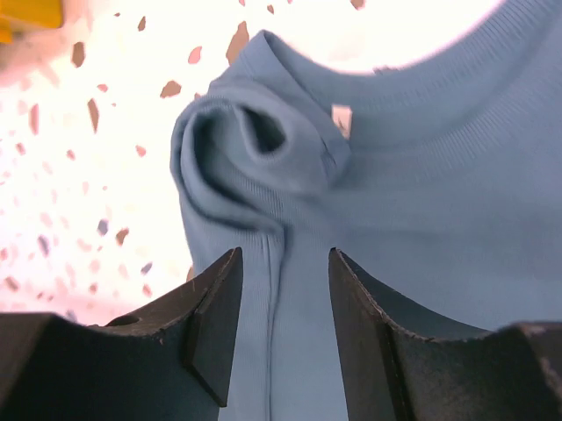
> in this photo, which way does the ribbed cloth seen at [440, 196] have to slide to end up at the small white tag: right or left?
Left
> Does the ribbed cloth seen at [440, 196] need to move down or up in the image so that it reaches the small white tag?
Up
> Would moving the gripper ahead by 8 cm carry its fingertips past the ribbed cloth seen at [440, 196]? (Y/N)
Y
